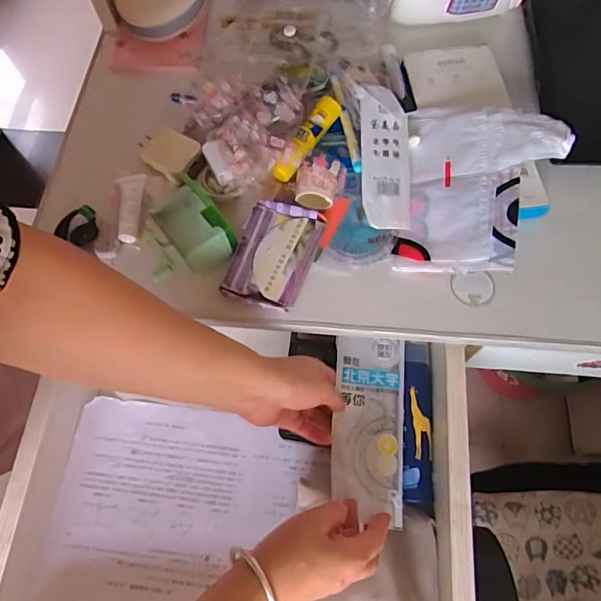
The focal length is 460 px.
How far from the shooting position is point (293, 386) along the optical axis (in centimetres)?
40.7

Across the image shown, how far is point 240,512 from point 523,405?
86.8 centimetres

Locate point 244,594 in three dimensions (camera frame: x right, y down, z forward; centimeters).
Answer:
(-3.8, 20.0, 31.6)

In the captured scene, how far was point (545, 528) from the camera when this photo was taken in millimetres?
672

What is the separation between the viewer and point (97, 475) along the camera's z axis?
1.694ft

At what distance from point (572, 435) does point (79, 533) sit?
104.4 cm

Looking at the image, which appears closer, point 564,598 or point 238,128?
point 238,128

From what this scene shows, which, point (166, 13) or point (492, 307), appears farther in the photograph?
point (166, 13)

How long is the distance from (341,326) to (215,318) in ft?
0.387

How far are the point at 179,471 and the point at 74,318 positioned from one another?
0.288 m

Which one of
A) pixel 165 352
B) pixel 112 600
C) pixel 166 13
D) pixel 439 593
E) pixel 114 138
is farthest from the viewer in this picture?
pixel 114 138

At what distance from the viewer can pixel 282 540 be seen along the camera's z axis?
34.7cm

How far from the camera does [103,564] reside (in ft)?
1.588

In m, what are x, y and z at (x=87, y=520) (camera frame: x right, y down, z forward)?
(-0.229, 0.235, 0.498)

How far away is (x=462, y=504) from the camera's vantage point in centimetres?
40.7

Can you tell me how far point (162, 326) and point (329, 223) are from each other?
0.198m

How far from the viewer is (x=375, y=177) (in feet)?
1.490

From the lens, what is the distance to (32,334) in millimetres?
287

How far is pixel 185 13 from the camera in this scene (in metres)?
0.537

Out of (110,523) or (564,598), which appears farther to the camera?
(564,598)

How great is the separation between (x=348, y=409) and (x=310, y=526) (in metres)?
0.144

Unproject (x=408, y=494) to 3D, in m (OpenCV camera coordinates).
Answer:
(0.106, 0.191, 0.458)

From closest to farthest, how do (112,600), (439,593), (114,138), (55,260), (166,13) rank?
(55,260)
(439,593)
(112,600)
(166,13)
(114,138)
